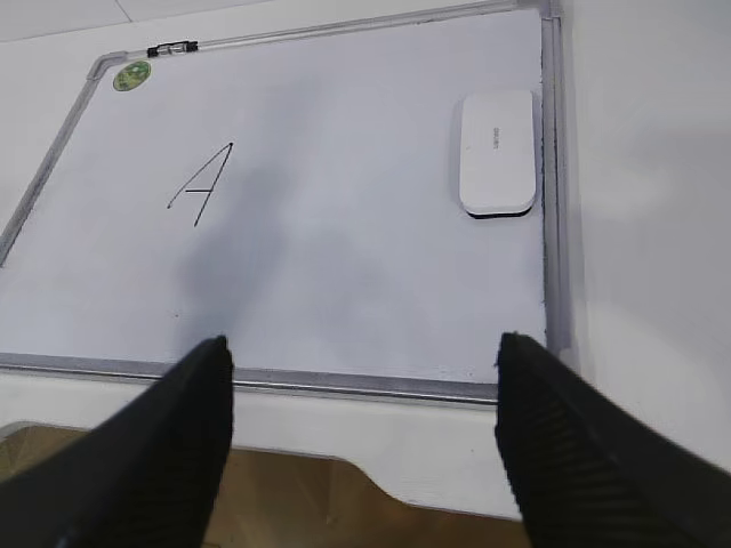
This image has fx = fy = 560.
Question: Give me the depth of pixel (151,528).
Answer: 0.078 m

Question: how far away is pixel (507,186) from the camera in this shot
Answer: 0.471 m

Question: What's the depth to pixel (685,228)?
Answer: 0.442 m

Question: What's the z-distance of pixel (579,218) from the camera?
Answer: 0.471 m

Question: Checking: how far is pixel (617,85) from my camera right now?
Answer: 0.530 m

Question: At what distance from the camera does pixel (368,143) appear?
Answer: 0.576 m

Question: Tell me how far into the scene pixel (563,396) sits, measured from the camera.
Answer: 0.090 m

